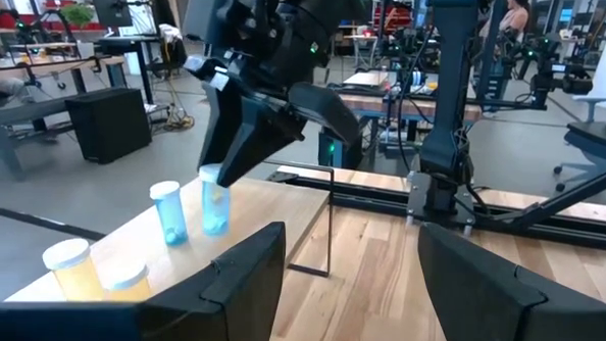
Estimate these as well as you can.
Turned a quarter turn clockwise, would the yellow bottle @ (66, 255) sit above the blue bottle @ (216, 199) in the picture? Answer: yes
With the camera's leftward direction counted as positive, is the sideways correction the gripper needs to line up with the yellow bottle @ (66, 255) positive or negative? Answer: positive
Suppose someone nudged the blue bottle @ (216, 199) closer to the gripper. In the camera's view, would it shift left or right? Answer: right
